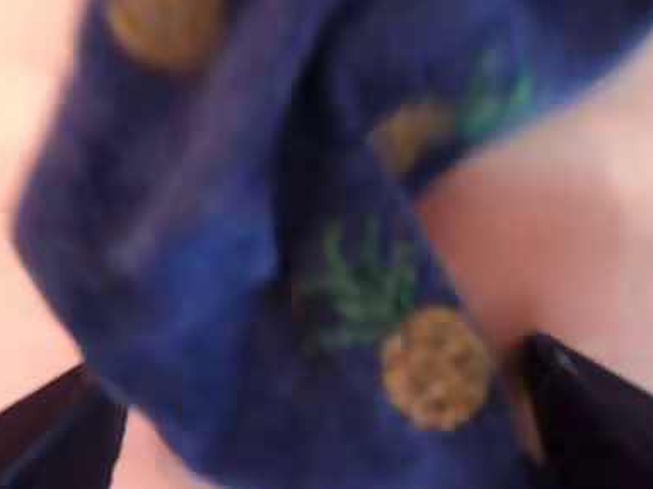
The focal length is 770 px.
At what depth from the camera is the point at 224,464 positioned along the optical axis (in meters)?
0.094

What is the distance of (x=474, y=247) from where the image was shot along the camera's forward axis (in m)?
0.129

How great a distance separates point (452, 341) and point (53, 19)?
78 millimetres

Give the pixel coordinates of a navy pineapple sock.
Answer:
(309, 203)

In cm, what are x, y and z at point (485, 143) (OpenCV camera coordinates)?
(2.4, -1.5, 11.7)

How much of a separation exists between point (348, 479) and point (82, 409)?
0.134ft

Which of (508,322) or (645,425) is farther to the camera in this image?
(508,322)

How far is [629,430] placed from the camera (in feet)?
0.329

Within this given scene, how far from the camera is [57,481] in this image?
10.4 cm

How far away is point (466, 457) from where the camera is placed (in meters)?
0.095

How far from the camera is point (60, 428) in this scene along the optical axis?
104mm

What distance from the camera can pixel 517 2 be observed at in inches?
4.06

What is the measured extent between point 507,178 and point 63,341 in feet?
0.269

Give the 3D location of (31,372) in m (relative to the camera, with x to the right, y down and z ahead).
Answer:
(-0.054, 0.023, 0.141)

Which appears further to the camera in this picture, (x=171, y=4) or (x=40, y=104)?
(x=40, y=104)

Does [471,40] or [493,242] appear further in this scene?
[493,242]

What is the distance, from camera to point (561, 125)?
12.1 centimetres
